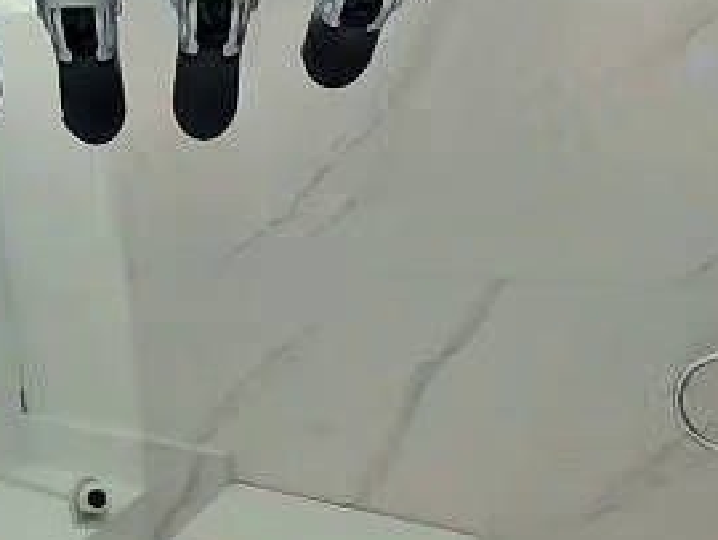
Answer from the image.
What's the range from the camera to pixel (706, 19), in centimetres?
181.8 centimetres
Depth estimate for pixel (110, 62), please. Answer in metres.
0.175 metres
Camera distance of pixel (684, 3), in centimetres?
181.9 centimetres
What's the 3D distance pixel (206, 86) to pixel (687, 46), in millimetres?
1825 millimetres
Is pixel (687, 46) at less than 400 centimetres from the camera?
yep
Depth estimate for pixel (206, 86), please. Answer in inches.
7.0 inches
